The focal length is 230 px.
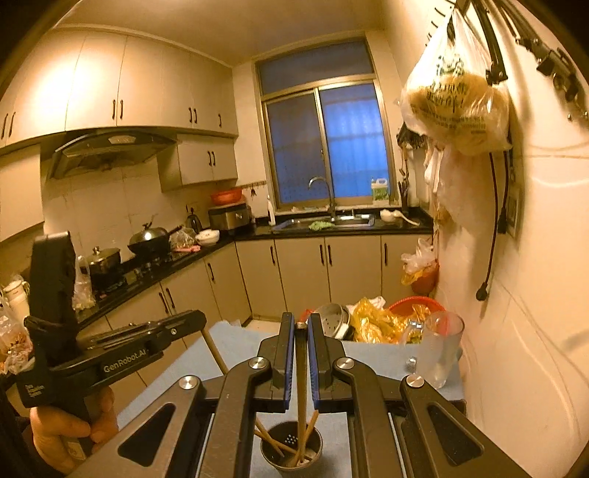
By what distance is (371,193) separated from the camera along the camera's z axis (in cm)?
185.9

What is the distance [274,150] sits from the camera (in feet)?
6.637

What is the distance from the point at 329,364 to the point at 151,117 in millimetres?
1642

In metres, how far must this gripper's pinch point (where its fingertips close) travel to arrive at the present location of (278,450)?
0.250

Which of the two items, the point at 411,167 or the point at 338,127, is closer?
the point at 411,167

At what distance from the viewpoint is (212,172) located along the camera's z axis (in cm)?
176.8

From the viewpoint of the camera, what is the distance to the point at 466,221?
443 millimetres

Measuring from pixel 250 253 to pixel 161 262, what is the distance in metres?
0.672

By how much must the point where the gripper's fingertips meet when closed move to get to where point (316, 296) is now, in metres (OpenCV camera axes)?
(0.129, 0.232, 1.514)

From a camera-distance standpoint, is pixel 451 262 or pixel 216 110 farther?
pixel 216 110

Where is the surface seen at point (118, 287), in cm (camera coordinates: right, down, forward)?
(-96.2, 14.9, 92.5)

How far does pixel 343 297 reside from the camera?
156.8 centimetres

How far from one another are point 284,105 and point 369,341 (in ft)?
6.877

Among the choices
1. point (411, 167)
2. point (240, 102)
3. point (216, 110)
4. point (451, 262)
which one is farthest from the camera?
point (240, 102)

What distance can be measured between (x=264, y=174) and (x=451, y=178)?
5.989 ft

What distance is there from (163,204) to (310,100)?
158.8cm

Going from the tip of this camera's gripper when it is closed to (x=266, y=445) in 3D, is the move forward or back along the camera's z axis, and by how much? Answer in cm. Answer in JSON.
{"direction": "forward", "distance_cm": 9.5}

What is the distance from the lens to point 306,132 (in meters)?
1.845

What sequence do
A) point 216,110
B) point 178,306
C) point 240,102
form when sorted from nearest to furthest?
point 178,306 → point 216,110 → point 240,102

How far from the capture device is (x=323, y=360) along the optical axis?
8.1 cm

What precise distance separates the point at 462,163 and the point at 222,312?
163.2cm

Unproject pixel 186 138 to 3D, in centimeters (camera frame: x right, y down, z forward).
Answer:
(-87.6, -94.4, 142.7)

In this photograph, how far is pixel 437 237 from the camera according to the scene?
3.470 ft

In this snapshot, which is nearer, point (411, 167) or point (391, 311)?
point (391, 311)

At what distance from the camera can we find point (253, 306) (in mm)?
1906

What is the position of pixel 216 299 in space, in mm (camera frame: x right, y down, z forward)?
(-578, 280, 1516)

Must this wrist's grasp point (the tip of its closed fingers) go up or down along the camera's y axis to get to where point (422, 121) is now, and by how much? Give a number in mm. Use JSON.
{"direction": "up", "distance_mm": 333}
